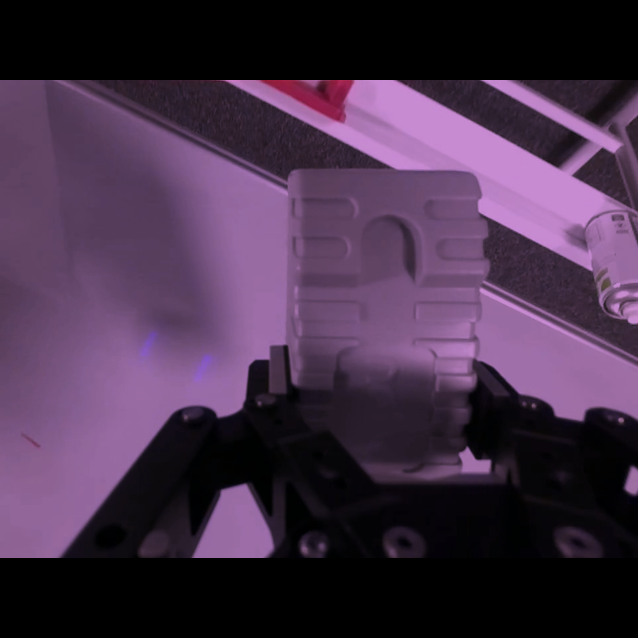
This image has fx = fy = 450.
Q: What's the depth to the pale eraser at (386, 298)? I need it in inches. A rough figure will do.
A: Approximately 5 in
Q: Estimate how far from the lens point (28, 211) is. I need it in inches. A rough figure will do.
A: Approximately 16 in
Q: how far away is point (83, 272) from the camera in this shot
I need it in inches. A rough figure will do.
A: Approximately 15 in
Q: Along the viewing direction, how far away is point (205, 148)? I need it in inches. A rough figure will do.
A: Approximately 20 in
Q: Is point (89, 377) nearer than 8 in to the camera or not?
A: No
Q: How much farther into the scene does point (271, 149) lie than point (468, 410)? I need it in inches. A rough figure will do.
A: Approximately 54 in
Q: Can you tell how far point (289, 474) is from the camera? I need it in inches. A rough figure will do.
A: Approximately 4 in
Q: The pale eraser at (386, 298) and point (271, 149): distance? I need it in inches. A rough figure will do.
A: Approximately 59 in
